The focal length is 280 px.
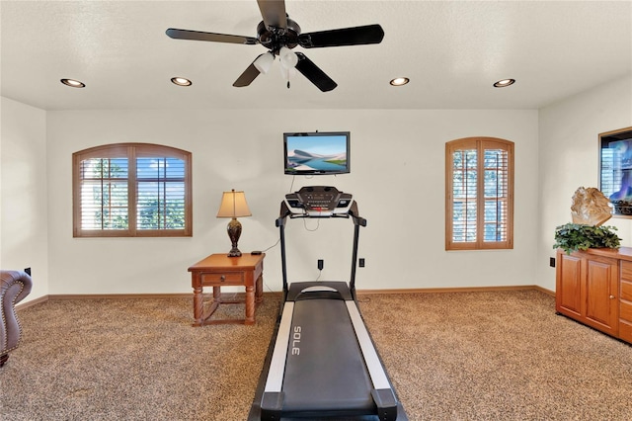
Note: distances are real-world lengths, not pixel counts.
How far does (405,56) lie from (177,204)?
319cm

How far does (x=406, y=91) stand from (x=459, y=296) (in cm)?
266

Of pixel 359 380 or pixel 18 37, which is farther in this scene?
pixel 18 37

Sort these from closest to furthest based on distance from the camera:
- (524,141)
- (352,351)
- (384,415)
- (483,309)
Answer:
(384,415), (352,351), (483,309), (524,141)

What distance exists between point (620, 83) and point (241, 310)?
464cm

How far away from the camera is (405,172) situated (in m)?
3.75

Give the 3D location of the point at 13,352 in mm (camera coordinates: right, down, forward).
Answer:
(-2547, 1193, 2338)

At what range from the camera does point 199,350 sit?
240 cm

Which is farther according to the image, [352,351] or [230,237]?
[230,237]

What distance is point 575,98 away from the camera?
3266mm

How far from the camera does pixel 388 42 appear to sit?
2.12 meters

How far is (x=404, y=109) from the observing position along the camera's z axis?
12.2 ft

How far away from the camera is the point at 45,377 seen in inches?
80.2

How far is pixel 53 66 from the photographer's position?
2.47m

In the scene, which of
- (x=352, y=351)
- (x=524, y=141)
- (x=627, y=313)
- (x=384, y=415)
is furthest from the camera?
(x=524, y=141)

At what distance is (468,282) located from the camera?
3.83 meters

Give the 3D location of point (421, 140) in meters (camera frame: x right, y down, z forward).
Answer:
(1.42, -0.94, 3.76)

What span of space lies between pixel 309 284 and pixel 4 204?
143 inches

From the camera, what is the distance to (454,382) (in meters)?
1.95

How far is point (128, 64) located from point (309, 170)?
210 centimetres

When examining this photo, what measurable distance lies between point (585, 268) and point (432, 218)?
5.14 feet

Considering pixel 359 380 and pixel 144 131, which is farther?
pixel 144 131

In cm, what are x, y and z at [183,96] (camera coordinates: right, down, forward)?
(-154, -132, 321)
